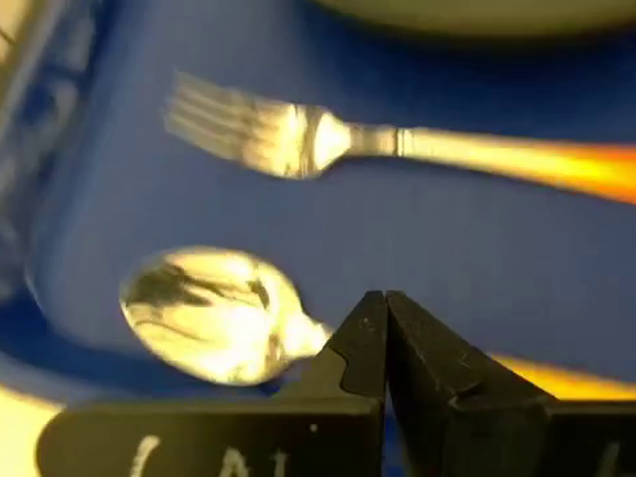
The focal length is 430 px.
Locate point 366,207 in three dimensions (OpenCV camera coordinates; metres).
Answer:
(0.018, -0.011, 0.158)

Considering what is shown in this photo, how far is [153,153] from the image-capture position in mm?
194

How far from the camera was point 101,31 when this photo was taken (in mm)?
224

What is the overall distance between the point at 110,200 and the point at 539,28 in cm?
18.0

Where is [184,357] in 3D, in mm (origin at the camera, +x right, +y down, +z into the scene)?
(-44, 40, 147)

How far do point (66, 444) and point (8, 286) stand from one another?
17.9 centimetres

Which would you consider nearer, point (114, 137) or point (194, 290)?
point (194, 290)

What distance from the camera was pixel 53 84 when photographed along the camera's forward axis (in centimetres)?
20.8

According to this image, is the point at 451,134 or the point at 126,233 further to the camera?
the point at 126,233

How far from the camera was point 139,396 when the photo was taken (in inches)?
5.51

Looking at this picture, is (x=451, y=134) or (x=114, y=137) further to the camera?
(x=114, y=137)

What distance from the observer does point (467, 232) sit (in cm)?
14.5

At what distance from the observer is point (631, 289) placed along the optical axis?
4.92 inches

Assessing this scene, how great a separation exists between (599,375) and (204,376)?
123 millimetres

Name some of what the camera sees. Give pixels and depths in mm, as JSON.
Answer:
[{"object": "fork", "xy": [317, 139], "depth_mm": 169}, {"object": "spoon", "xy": [204, 312], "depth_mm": 150}]

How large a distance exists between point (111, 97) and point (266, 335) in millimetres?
146

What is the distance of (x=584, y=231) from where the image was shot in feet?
0.440

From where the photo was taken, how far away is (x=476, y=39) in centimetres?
14.3
